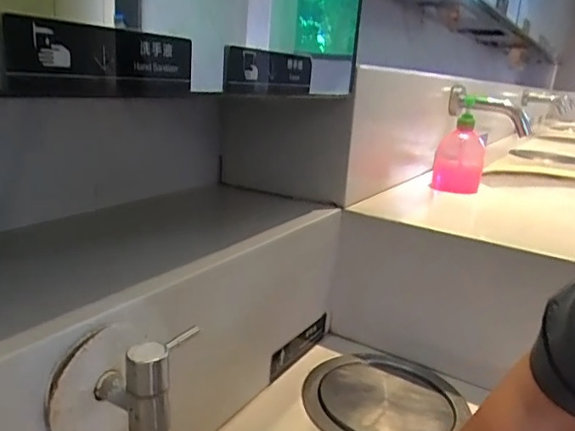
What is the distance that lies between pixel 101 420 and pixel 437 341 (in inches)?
18.53

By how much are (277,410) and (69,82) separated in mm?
425

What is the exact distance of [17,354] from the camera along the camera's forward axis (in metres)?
0.316

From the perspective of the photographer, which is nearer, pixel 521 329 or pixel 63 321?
pixel 63 321

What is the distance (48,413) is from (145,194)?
1.133ft

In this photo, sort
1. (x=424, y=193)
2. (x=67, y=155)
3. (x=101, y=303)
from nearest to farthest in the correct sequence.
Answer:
1. (x=101, y=303)
2. (x=67, y=155)
3. (x=424, y=193)

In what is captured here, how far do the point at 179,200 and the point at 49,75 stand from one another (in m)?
0.416

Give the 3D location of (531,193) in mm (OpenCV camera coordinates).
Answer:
(598, -55, 1228)

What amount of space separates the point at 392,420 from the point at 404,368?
0.122 m

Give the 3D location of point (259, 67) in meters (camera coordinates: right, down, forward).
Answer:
(-0.026, -0.139, 0.470)

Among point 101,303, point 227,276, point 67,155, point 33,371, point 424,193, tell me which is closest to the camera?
point 33,371

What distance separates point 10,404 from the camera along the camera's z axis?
319mm

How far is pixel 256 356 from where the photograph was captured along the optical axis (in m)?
0.590

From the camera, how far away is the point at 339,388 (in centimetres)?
62.6

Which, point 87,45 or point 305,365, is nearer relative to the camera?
point 87,45

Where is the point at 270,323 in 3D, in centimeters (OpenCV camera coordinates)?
(-2.0, 12.9, 59.7)

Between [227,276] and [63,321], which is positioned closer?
[63,321]

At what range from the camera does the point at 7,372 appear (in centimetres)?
31.2

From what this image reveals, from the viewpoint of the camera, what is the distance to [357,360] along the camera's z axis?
0.686 m

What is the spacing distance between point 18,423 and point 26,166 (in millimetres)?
229

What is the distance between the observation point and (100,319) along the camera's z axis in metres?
0.370

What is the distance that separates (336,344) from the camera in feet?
2.395

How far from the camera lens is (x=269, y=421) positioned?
21.76 inches
